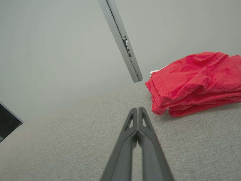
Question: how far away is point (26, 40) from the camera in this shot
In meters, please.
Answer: 0.788 m.

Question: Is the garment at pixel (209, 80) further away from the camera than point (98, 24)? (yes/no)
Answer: No.

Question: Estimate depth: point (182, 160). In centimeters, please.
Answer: 16.6 cm.

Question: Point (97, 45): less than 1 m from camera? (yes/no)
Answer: Yes.

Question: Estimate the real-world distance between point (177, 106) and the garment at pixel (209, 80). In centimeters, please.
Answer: 7.3 cm.

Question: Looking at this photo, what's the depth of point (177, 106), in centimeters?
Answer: 22.6 cm.

